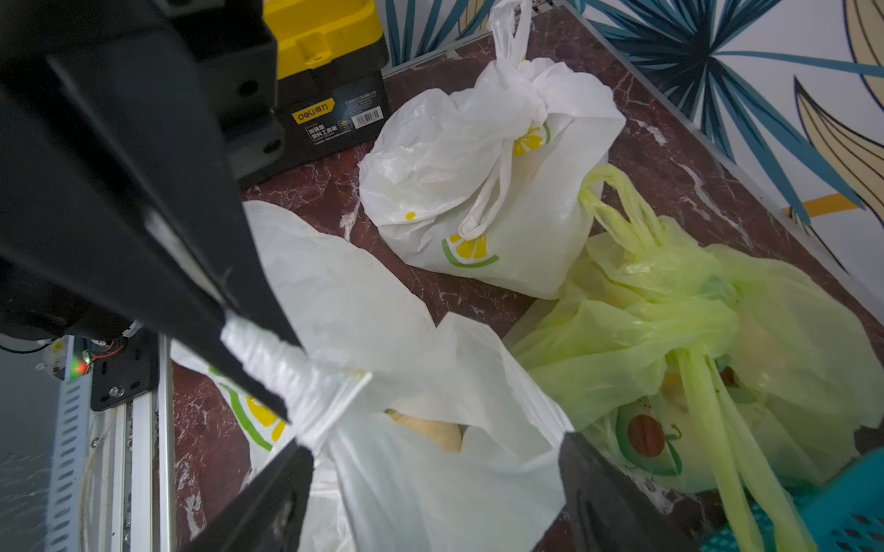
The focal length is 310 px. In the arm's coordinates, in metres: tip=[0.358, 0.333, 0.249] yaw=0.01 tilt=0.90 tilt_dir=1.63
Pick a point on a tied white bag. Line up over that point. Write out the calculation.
Tied white bag: pixel (477, 163)
Spot straight below the gripper: (450, 432)
Offset right in the picture ≈ 0.031 m
Offset up in the picture ≈ 0.219 m
Picture right, in the arm's axes = (cos(yaw), sin(yaw)) = (cos(0.01), sin(0.01)) = (1.000, 0.010)
Picture up, in the arm's axes = (-sin(yaw), cos(yaw)) = (-0.010, 1.000)
Move = offset right × picture right + offset up × picture up = 0.031 × (1.000, 0.010) + 0.219 × (-0.010, 1.000) = (0.029, 0.219) m
Goal = tip + move = (0.358, 0.333) + (0.029, 0.219) = (0.387, 0.552) m
Length of the move = √(0.029² + 0.219²) = 0.221 m
Lined up to begin with (within 0.02 m)? 0.221 ≥ 0.02, so no
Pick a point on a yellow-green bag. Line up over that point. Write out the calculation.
Yellow-green bag: pixel (707, 365)
Spot straight below the gripper: (450, 432)
Offset right in the picture ≈ 0.162 m
Offset up in the picture ≈ 0.038 m
Picture right, in the arm's axes = (cos(yaw), sin(yaw)) = (cos(0.01), sin(0.01)) = (1.000, 0.010)
Picture up, in the arm's axes = (-sin(yaw), cos(yaw)) = (-0.010, 1.000)
Move = offset right × picture right + offset up × picture up = 0.162 × (1.000, 0.010) + 0.038 × (-0.010, 1.000) = (0.162, 0.040) m
Goal = tip + move = (0.358, 0.333) + (0.162, 0.040) = (0.520, 0.373) m
Length of the move = √(0.162² + 0.040²) = 0.167 m
Lined up to begin with (within 0.02 m)? 0.167 ≥ 0.02, so no
